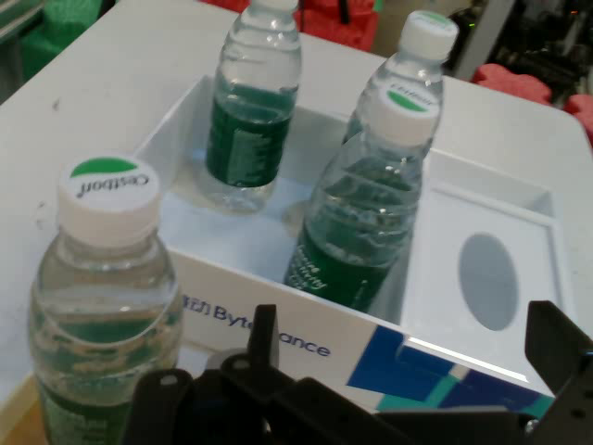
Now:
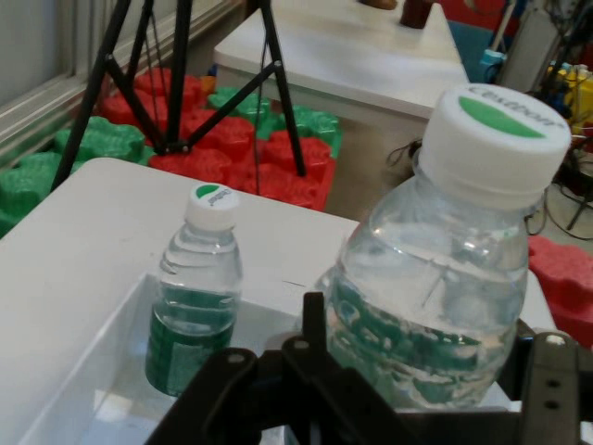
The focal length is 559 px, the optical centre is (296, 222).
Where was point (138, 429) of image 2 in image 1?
[200, 217]
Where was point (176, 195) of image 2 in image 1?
[221, 26]
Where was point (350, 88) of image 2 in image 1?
out of view
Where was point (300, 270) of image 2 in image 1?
[346, 101]
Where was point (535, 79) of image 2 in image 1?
out of view
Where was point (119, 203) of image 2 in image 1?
[165, 30]
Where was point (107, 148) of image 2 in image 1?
out of view
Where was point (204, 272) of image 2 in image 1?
[266, 55]
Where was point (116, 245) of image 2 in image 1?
[166, 67]
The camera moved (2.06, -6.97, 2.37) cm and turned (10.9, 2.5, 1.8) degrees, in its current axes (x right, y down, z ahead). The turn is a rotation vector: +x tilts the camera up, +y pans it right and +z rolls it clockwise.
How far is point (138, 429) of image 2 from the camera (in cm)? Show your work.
Match in image 1: (200, 217)
Lens distortion: small
Corrected for the turn = (200, 217) rotated by (-10.9, -2.5, -1.8) degrees = (174, 328)
Shift in y = 328 - 429 = -101 px
Pixels from centre = 328 - 222 = 106 px
Depth = (focal length × move down - pixels from centre × move ahead) / shift = (559 × (-6.97) - 106 × 2.37) / (-101) = (-3896.23 - 251.22) / (-101) = -4147.45 / (-101) = 41.1 cm
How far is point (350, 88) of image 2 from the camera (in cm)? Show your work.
Match in image 1: out of view, so can't triangulate
Depth by eye ≈ 116.7 cm
